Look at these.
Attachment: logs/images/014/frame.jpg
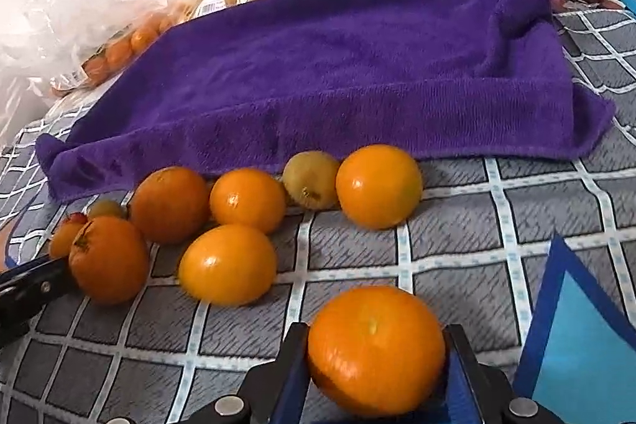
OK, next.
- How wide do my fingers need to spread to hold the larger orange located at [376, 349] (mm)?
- 38 mm
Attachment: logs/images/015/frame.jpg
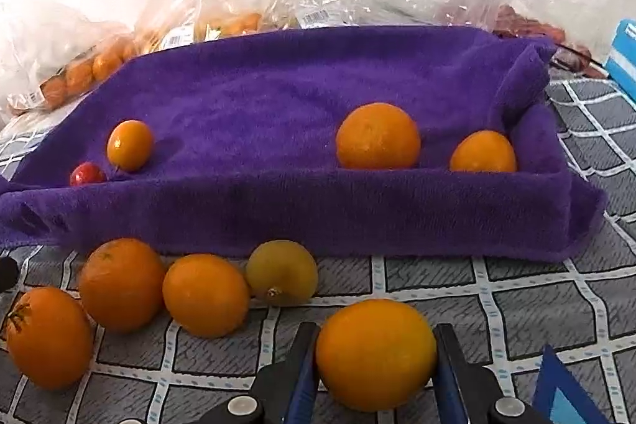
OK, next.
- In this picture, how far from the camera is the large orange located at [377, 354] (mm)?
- 98 mm
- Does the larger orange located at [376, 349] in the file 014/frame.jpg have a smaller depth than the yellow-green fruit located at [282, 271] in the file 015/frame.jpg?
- Yes
